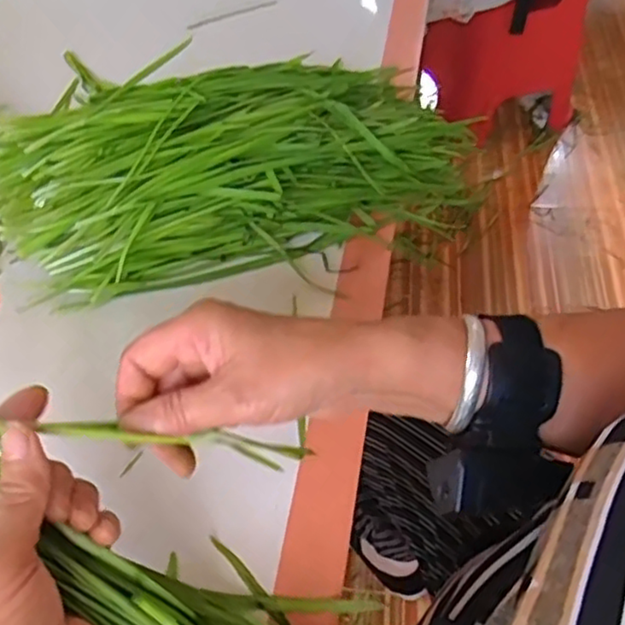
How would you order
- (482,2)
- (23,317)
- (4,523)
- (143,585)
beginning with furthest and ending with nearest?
(482,2)
(23,317)
(143,585)
(4,523)

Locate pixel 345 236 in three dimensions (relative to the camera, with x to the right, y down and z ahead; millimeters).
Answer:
(24, -55, 479)

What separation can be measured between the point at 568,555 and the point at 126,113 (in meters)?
0.362

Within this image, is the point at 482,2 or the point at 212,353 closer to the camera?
the point at 212,353

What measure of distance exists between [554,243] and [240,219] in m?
1.183

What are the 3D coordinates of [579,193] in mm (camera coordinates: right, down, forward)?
(638, -285, 1582)

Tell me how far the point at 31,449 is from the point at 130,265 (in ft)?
0.672

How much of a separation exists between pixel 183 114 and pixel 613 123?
1.561m

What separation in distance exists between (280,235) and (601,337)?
236mm

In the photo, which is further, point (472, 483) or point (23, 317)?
point (23, 317)

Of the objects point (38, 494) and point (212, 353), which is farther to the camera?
point (212, 353)

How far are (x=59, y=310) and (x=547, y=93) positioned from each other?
5.194ft

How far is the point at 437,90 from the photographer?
5.770ft

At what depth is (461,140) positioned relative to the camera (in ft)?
1.919

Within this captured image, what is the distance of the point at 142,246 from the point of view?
45.7 centimetres

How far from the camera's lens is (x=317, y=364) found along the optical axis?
0.999 ft

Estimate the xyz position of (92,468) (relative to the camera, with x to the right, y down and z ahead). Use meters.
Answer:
(-0.123, 0.087, 0.372)

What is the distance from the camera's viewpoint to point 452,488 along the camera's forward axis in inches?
12.67

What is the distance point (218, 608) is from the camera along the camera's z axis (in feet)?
1.053

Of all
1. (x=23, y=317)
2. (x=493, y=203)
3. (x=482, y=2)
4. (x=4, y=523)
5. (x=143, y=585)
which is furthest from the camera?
(x=493, y=203)

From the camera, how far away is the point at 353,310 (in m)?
0.463

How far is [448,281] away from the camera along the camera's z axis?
4.827 ft

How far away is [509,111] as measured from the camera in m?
1.726
